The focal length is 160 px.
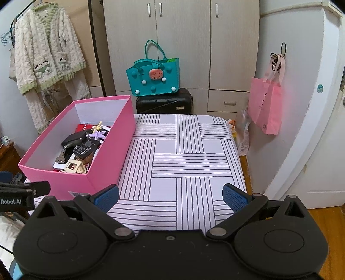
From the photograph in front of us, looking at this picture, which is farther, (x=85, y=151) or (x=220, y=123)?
(x=220, y=123)

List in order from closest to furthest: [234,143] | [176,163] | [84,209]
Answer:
[84,209] < [176,163] < [234,143]

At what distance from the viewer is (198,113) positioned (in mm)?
1280

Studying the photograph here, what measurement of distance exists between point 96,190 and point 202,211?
19.8 centimetres

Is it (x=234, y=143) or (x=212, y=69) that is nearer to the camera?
(x=234, y=143)

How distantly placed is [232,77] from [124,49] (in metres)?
0.812

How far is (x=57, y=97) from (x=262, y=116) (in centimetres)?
175.5

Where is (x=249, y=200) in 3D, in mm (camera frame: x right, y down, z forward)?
(49, 32, 86)

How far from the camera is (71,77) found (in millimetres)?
992

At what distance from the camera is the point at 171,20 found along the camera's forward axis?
0.800 meters

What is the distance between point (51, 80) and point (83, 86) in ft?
1.323

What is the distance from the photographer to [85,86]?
3.945ft

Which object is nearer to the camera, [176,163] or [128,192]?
[128,192]

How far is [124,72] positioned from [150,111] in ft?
1.282

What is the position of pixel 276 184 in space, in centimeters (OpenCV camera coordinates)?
(61.7, 21.0, 77.3)

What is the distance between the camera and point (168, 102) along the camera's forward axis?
0.976 m

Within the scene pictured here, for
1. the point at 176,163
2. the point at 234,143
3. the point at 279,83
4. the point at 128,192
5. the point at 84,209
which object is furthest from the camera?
the point at 279,83

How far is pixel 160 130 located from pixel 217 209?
0.293 metres

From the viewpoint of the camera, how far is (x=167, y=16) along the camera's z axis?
2.565ft

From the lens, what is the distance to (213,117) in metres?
0.541

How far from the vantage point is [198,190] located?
0.325 metres

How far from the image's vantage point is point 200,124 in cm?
50.9

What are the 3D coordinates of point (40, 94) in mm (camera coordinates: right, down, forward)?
(-940, -395, 831)
